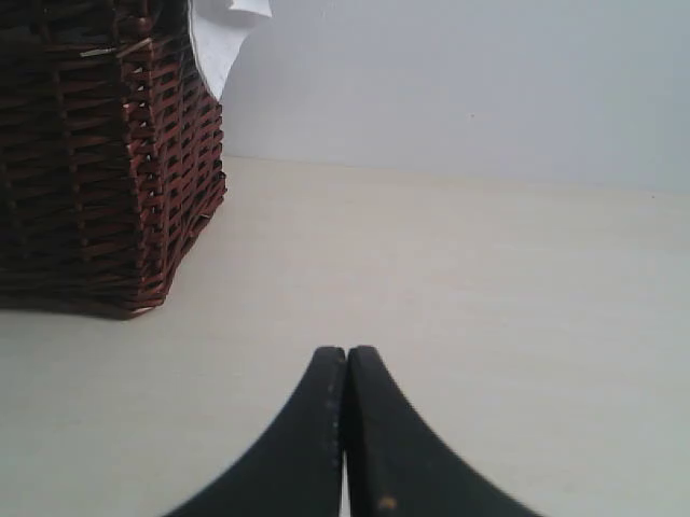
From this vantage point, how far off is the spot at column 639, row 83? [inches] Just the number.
24.3

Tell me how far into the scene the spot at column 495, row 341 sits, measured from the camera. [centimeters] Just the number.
42.1

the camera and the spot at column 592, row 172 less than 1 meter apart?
Yes

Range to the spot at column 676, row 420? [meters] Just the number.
0.360

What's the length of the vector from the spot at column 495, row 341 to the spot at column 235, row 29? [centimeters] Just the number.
32.0

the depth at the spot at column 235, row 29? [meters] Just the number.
0.421

